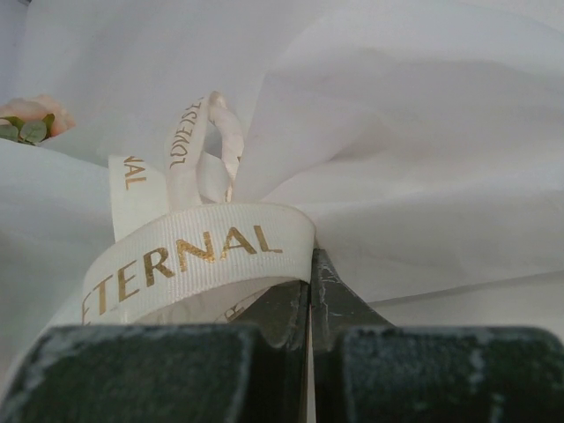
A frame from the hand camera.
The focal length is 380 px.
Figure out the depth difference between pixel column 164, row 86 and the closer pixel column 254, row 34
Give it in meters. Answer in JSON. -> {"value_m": 0.068}
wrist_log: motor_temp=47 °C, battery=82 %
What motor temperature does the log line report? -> The log line reports a motor temperature of 47 °C.
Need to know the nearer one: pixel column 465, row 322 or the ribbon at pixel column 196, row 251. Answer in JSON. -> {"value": "ribbon at pixel column 196, row 251"}
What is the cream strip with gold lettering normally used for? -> Tying or decorating gifts and bouquets
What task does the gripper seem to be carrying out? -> Grasping or adjusting a ribbon
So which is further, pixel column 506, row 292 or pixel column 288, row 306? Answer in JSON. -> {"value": "pixel column 506, row 292"}
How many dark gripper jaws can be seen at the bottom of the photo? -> There are two dark gripper jaws.
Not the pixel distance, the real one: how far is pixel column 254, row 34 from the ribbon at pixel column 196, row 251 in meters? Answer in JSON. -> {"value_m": 0.223}
